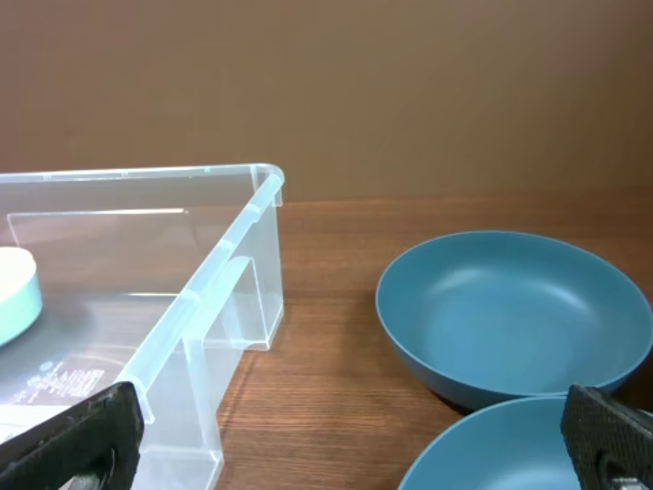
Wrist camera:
Question: Give me the depth of point (x=52, y=396). [millimeters]
Answer: 355

Question: Checking: how far is point (x=264, y=237) from my camera right now in millimeters?
Answer: 340

Question: Point (x=573, y=358) to point (x=52, y=396), how far in millimeters?
Answer: 401

Question: what is distance of point (x=234, y=189) to the camera
[millimeters]
Answer: 388

Question: Point (x=86, y=418) from point (x=234, y=189), distance in millimeters?
Answer: 321

Question: How much farther off is point (x=328, y=153) than point (x=573, y=358) in millimeters?
Answer: 275

Question: Determine the distance from point (x=165, y=79) to point (x=328, y=153). [millimeters]
Answer: 226

